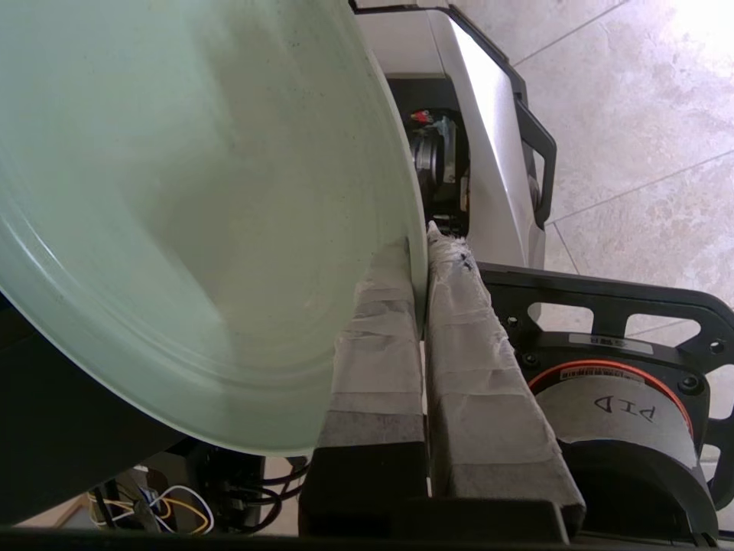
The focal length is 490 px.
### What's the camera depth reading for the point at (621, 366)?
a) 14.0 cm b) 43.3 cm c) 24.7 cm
c

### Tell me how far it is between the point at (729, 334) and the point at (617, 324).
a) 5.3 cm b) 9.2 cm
a

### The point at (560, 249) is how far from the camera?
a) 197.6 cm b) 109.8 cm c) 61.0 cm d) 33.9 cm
b

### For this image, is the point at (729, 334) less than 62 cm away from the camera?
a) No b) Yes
b

